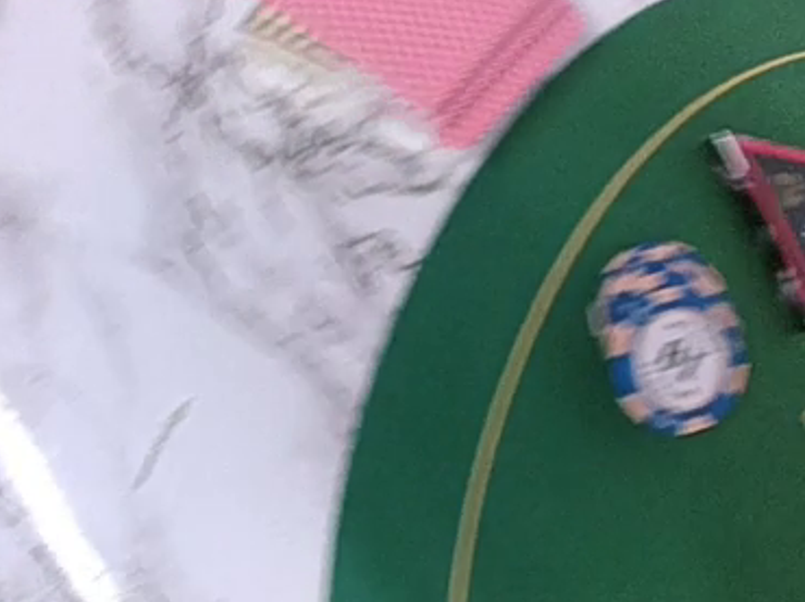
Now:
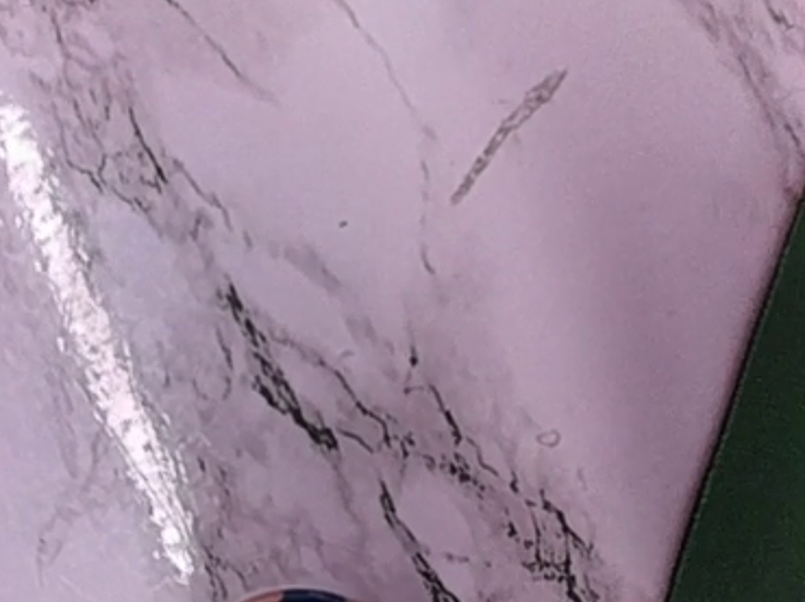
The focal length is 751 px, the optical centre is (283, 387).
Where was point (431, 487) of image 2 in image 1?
out of view
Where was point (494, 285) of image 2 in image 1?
[169, 526]
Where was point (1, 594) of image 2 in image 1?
out of view
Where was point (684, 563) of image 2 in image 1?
out of view
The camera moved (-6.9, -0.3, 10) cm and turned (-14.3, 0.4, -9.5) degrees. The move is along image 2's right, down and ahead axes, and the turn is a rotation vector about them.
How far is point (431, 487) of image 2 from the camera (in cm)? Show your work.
In image 1: out of view, so can't triangulate
Depth by eye ≈ 11.9 cm
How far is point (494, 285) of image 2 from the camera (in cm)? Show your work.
In image 1: (169, 526)
Lens distortion: small
Corrected for the turn = (169, 526) rotated by (14.3, -0.4, 9.5) degrees = (159, 317)
Disparity in x = 159 - 494 = -335 px
Pixels from centre = 159 - 283 = -124 px
Depth = (focal length × move right - pixels from centre × move ahead) / disparity = (751 × (-6.9) - (-124) × 10) / (-335) = (-5181.9 - (-1240)) / (-335) = -3941.9 / (-335) = 11.8 cm
